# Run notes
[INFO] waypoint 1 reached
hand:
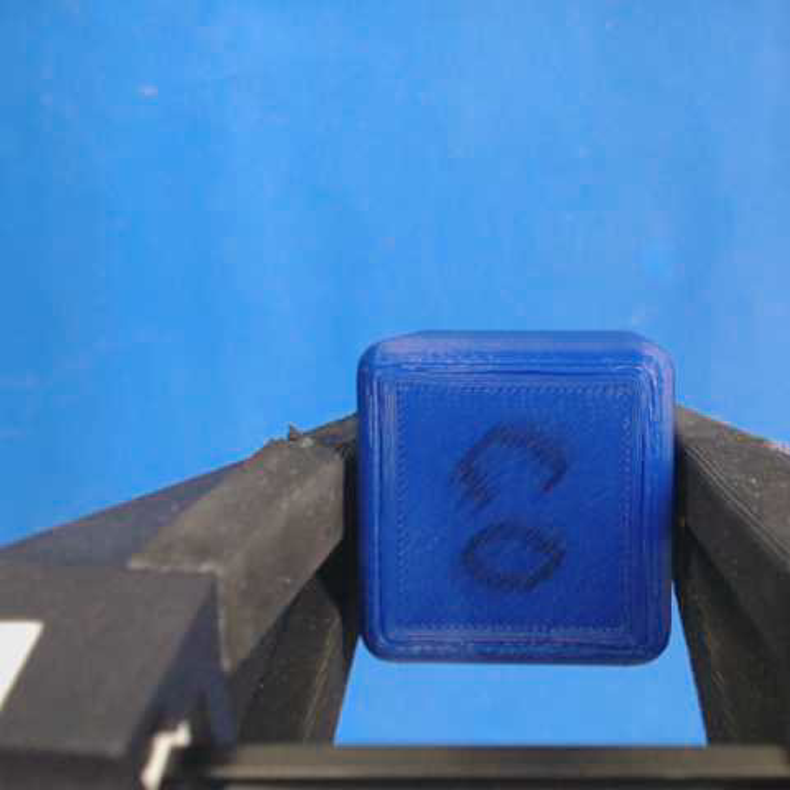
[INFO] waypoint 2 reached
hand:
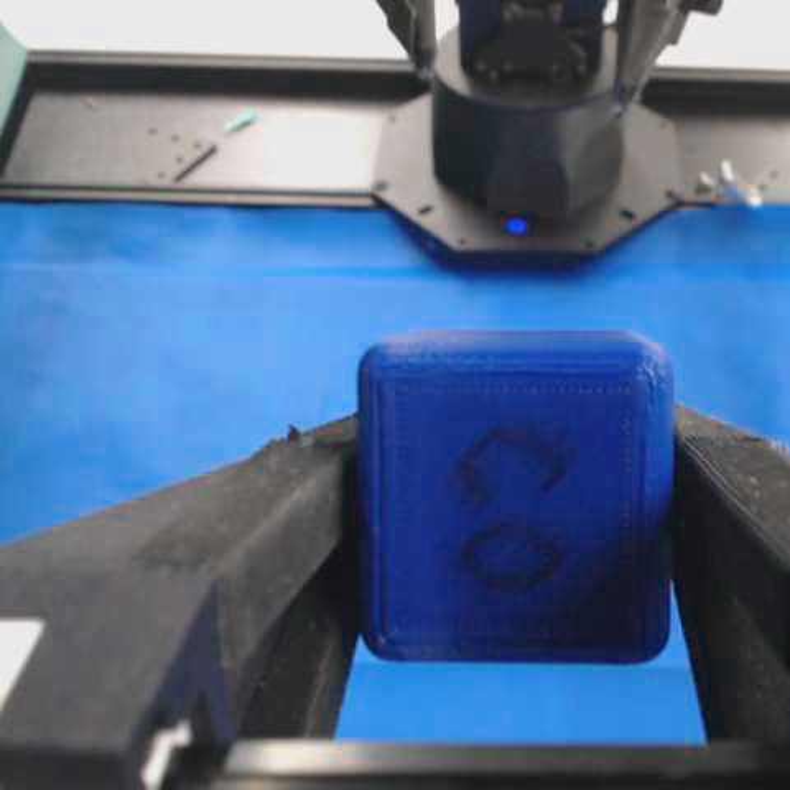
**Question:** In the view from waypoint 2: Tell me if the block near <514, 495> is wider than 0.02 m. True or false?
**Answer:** True.

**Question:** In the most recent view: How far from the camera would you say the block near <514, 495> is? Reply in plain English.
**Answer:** Estimated at 0.130 m.

